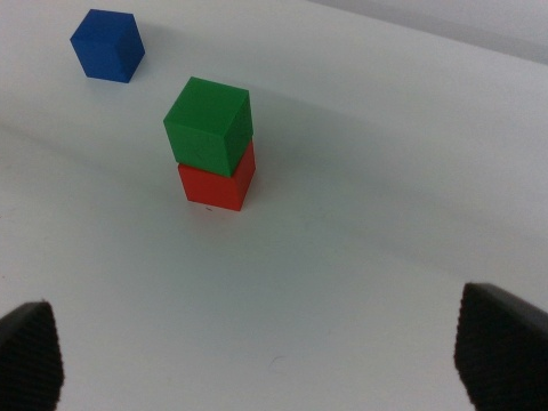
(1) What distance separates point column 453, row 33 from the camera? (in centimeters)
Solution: about 64.0 cm
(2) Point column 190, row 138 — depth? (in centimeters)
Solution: about 38.9 cm
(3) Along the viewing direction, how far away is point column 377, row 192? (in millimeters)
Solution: about 464 mm
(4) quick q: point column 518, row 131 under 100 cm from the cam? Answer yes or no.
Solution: yes
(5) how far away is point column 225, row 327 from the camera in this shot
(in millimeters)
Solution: about 398 mm
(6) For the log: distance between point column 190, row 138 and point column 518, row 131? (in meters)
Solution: about 0.313 m
